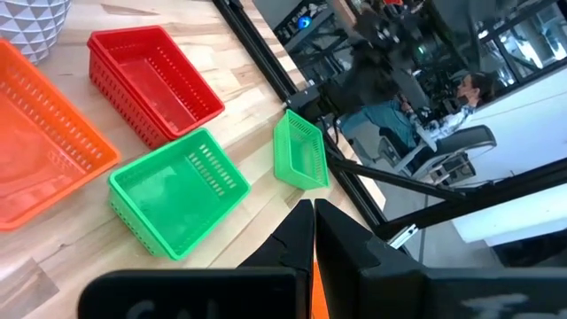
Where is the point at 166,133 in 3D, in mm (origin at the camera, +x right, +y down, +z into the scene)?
(-152, -37, 361)

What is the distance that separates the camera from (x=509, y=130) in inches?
142.29

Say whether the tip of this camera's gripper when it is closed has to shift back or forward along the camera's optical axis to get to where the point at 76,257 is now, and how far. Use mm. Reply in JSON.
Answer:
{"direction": "forward", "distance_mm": 179}

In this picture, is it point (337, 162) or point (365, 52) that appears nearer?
point (365, 52)

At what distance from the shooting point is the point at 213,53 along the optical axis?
0.603 meters

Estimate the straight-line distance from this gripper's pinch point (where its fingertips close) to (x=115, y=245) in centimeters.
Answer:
29.9

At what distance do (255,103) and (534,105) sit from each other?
4210 millimetres

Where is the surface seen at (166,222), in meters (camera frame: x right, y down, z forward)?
(-0.155, 0.078, 0.371)

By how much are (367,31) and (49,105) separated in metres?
0.415

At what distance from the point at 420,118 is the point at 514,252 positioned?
3580 millimetres

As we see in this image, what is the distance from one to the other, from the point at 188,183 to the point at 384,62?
13.73 inches

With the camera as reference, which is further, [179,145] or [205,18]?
[205,18]

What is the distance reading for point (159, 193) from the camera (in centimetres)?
38.0

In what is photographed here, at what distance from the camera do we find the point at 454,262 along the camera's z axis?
13.122ft

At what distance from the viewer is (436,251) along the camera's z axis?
367.7 cm

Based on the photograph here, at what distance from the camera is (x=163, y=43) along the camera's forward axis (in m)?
0.431

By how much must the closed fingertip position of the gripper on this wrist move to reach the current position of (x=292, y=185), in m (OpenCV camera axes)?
(0.003, 0.029, 0.492)

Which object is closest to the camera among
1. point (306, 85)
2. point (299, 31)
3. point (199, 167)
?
point (199, 167)

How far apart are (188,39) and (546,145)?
4538mm

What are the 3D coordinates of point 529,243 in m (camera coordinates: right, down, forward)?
(3.479, 1.156, 4.066)

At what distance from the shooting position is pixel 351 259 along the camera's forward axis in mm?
63

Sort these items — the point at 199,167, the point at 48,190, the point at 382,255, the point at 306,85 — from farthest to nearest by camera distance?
the point at 306,85 > the point at 199,167 > the point at 48,190 > the point at 382,255

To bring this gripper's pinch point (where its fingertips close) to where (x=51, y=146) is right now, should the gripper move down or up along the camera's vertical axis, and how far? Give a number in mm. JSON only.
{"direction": "up", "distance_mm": 36}

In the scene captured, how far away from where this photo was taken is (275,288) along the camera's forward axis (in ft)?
0.116

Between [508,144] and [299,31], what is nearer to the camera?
[299,31]

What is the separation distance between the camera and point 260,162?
56.3cm

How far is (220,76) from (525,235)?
5008 millimetres
